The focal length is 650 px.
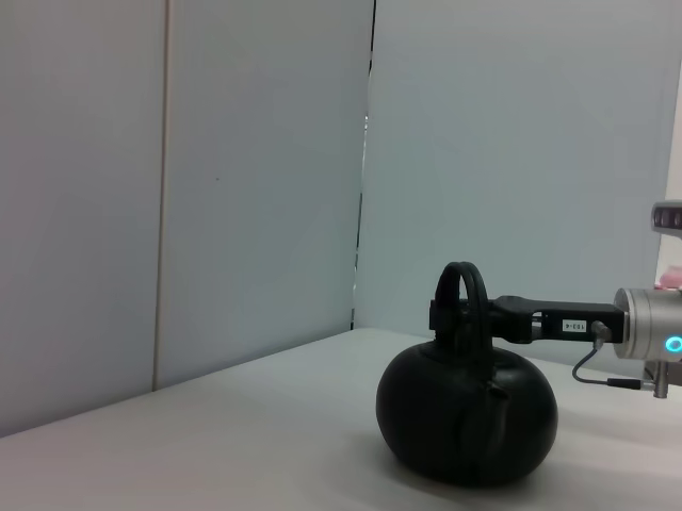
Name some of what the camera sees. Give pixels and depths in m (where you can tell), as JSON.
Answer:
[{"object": "handle", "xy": [460, 279]}, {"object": "teapot", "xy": [469, 421], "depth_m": 0.424}]

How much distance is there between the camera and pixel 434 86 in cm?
89.7

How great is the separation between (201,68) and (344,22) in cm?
29.2

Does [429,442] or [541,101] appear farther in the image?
[541,101]

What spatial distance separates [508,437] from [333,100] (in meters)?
0.547

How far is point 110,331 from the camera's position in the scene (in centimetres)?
57.8

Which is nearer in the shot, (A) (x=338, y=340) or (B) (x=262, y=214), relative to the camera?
(B) (x=262, y=214)

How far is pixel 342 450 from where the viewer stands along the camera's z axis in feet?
1.676

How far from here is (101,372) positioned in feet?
1.886

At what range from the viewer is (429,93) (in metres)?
0.900

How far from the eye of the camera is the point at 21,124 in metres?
0.483

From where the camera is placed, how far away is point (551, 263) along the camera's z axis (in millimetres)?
842

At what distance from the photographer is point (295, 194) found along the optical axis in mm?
801

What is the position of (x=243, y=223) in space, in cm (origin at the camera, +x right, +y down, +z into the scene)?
(-10.0, -3.9, 72.0)

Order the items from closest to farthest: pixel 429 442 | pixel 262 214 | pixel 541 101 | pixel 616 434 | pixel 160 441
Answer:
pixel 429 442, pixel 160 441, pixel 616 434, pixel 262 214, pixel 541 101

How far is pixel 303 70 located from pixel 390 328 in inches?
15.37

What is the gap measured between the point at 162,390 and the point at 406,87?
53.7 centimetres

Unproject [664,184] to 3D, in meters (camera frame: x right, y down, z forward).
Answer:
(0.393, -0.088, 0.779)
